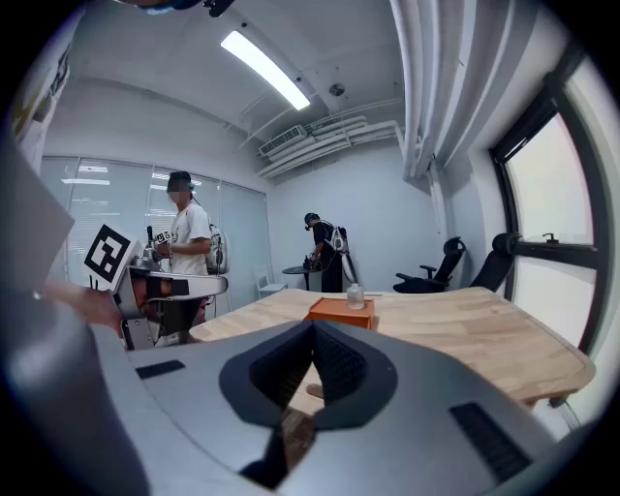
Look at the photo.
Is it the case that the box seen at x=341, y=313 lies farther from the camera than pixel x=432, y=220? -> No
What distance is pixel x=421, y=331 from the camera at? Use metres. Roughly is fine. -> About 0.4 metres.
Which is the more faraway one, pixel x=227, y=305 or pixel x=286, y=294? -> Pixel x=227, y=305 is more distant.
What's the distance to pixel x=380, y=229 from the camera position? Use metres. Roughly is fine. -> 2.2 metres, roughly.
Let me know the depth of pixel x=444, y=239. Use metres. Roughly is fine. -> Close to 1.4 metres.
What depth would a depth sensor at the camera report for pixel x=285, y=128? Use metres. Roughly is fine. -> Around 2.3 metres.
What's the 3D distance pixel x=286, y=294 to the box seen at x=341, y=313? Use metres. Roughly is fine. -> Straight line: 0.6 metres.
